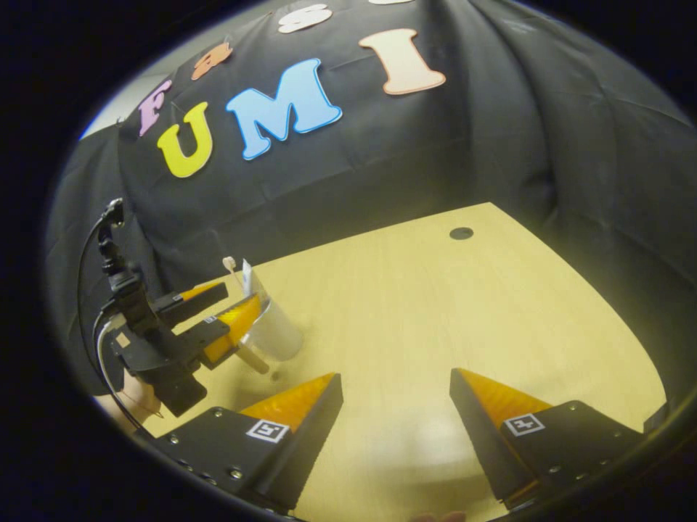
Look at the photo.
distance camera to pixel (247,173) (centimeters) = 67
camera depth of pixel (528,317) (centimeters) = 24
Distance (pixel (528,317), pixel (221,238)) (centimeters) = 95
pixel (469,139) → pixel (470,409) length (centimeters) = 66
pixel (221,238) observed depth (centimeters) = 81
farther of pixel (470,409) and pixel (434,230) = pixel (434,230)
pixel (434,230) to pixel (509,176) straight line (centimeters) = 30
